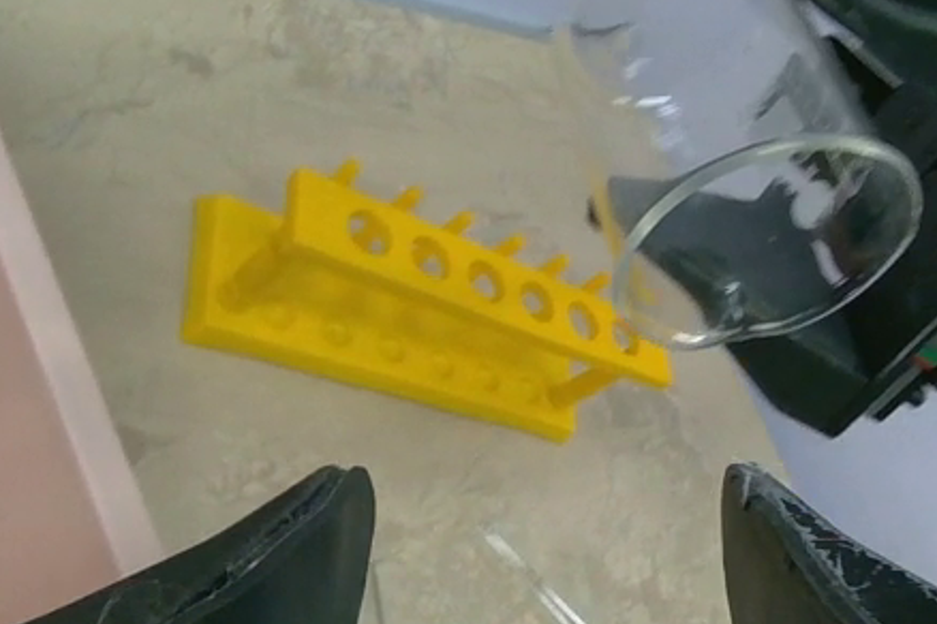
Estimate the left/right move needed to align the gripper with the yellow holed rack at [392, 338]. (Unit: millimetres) left: 94
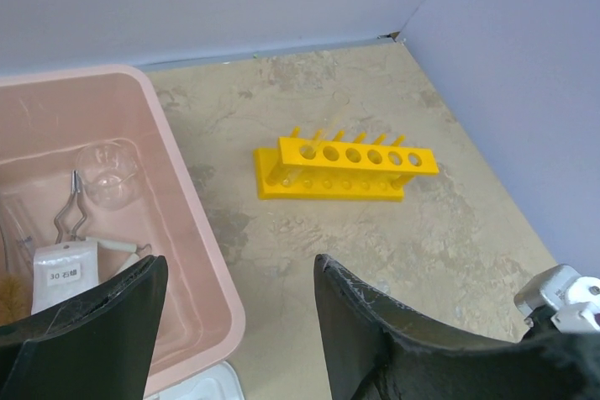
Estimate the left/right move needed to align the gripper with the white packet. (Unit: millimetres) left: 180
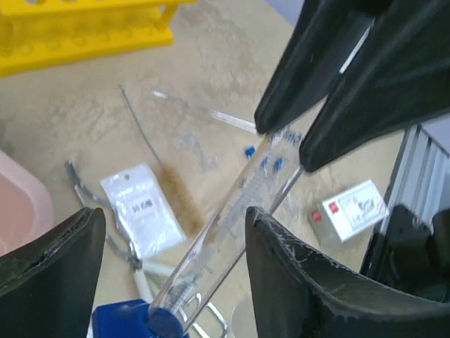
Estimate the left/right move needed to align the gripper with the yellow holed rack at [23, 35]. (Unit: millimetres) left: 170
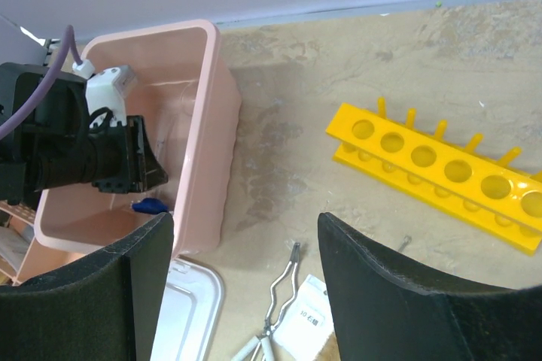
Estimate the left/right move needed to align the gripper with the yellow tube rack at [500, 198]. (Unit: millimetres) right: 221
